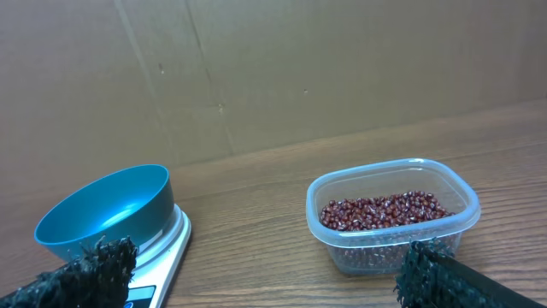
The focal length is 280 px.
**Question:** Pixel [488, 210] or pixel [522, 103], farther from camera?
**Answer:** pixel [522, 103]

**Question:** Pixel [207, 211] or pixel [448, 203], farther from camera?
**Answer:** pixel [207, 211]

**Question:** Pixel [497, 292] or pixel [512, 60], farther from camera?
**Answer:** pixel [512, 60]

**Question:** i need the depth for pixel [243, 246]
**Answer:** roughly 37.2 centimetres

